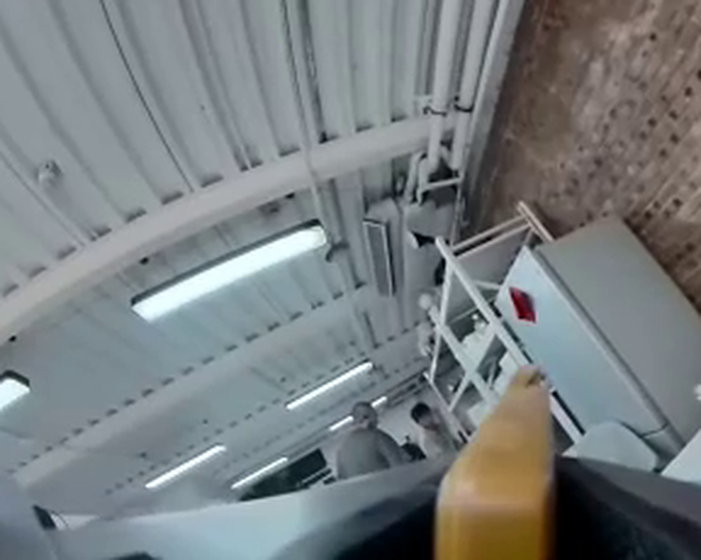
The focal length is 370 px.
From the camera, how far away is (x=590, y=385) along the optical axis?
1.209 meters

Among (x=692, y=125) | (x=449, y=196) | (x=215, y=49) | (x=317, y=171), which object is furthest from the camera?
(x=449, y=196)

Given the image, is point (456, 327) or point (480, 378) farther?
point (456, 327)

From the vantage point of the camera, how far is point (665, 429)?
883 millimetres

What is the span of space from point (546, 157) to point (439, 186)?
0.875m

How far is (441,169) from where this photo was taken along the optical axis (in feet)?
8.130

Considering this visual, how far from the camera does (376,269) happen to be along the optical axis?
11.158ft

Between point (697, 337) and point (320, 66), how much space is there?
2.310 meters

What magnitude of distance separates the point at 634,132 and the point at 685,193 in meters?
0.353

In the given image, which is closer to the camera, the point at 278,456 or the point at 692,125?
the point at 692,125

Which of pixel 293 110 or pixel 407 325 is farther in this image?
pixel 407 325

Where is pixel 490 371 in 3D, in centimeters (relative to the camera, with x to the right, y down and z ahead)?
(98.0, 68.8, 253.4)

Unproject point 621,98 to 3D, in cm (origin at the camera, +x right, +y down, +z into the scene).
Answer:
(105.5, -79.4, 114.0)

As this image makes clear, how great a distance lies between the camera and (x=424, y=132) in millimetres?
2347

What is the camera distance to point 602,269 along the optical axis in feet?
3.978

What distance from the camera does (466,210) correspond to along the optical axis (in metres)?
3.040

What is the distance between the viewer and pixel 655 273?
117.1cm

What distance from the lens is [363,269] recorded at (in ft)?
12.551

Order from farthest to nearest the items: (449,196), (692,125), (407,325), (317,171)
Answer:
(407,325)
(449,196)
(317,171)
(692,125)

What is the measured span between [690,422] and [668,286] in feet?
1.965

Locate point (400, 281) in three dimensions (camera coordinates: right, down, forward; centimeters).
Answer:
(48.9, 1.4, 376.9)

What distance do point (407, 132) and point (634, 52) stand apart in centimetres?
152.8

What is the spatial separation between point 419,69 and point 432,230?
1.263m
